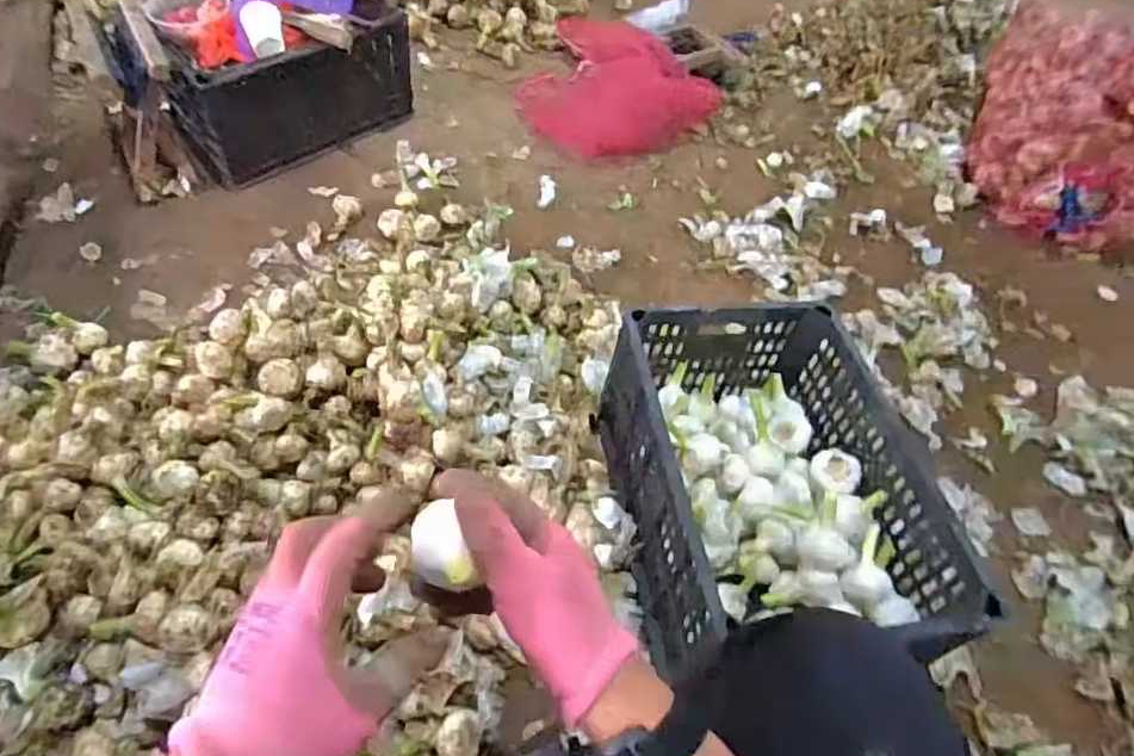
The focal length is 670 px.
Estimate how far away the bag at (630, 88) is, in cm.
149.7
